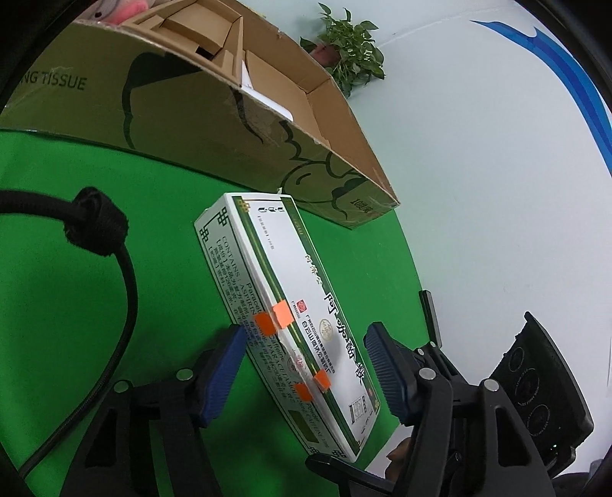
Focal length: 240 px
nearer the camera, the surface at (325, 215) or the surface at (209, 343)	The surface at (209, 343).
the surface at (193, 247) depth	12.3 cm.
the surface at (244, 205) distance from lens	11.6 cm.
further back: the surface at (183, 309) or the surface at (291, 269)	The surface at (291, 269).
